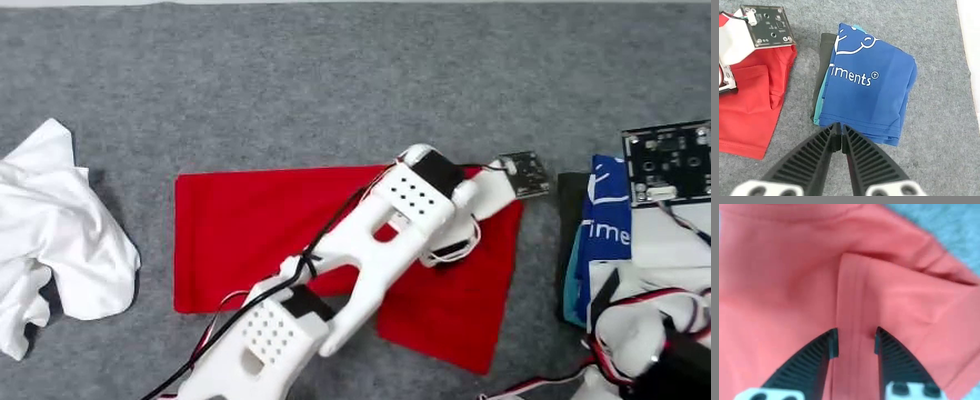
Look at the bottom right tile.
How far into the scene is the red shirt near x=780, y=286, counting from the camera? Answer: 12.9 cm
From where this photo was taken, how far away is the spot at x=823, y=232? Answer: 11.6 cm
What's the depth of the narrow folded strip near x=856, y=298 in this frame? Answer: 12.6 cm
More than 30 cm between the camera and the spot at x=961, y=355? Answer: nope
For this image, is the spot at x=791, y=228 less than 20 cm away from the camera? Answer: yep
